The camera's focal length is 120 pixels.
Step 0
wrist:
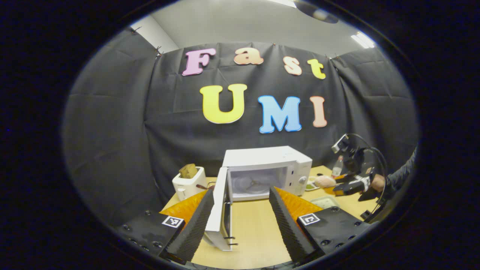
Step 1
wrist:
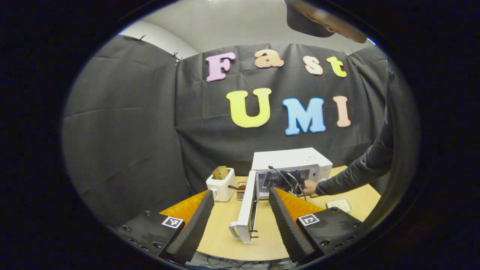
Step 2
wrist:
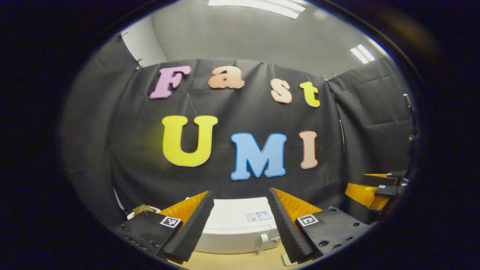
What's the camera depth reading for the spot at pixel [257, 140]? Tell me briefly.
The camera is 728 millimetres from the spot at pixel [257, 140].

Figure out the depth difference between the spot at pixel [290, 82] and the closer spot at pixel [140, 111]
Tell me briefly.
The spot at pixel [290, 82] sits 304 millimetres further back.

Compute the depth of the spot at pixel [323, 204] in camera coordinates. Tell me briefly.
Looks like 671 millimetres.

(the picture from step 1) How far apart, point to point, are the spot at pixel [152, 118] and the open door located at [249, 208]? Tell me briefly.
The distance is about 871 millimetres.

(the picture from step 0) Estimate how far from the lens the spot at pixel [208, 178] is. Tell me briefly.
Around 829 millimetres.

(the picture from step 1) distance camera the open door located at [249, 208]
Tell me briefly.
326 millimetres or so.

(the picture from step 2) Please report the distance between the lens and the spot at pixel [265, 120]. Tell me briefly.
762 millimetres or so.

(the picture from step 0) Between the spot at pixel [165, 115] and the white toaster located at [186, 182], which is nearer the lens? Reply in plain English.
The white toaster located at [186, 182], by the look of it.

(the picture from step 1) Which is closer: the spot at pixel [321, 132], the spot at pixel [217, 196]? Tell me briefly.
The spot at pixel [217, 196] is closer.

